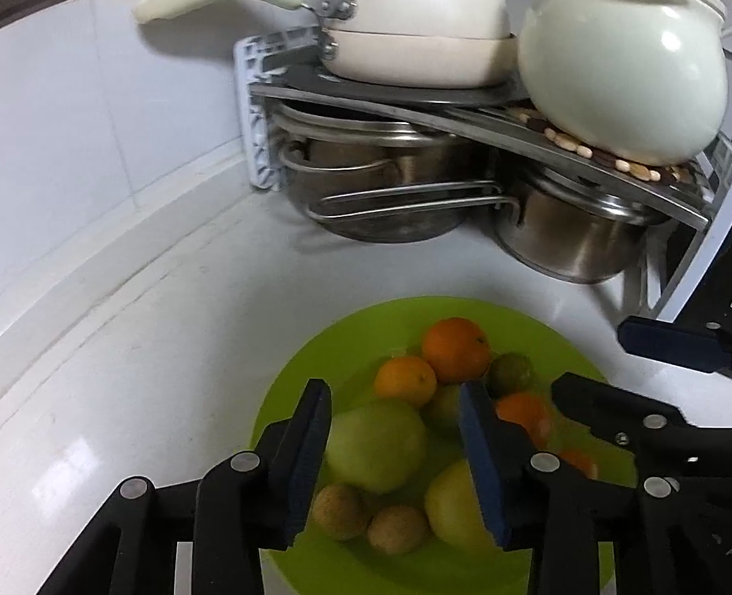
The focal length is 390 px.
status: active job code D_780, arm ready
Operator: Can you tell me which is farther away, the round white pot near [619, 72] or the surface at [550, 239]?
Robot: The surface at [550, 239]
Operator: what is distance of the corner rack near [462, 115] to the camera
Report lengths in mm.
Robot: 237 mm
Operator: Please report the distance between the lens and the point near [376, 445]. Report lengths in mm.
Robot: 164 mm
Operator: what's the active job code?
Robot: the active job code is D_780.
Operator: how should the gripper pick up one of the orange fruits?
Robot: gently, around its sides, without squeezing hard
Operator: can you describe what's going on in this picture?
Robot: a green plate of mixed fruit sits on a pale, shiny countertop, with dark gripper fingers reaching over it. behind it there's a rack with pots and pans on it and more metal pots underneath.
Operator: Which is at a greater distance from the camera, the point near [509, 374] or the yellow-green fruit near [453, 500]?
Robot: The point near [509, 374]
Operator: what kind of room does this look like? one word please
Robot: kitchen
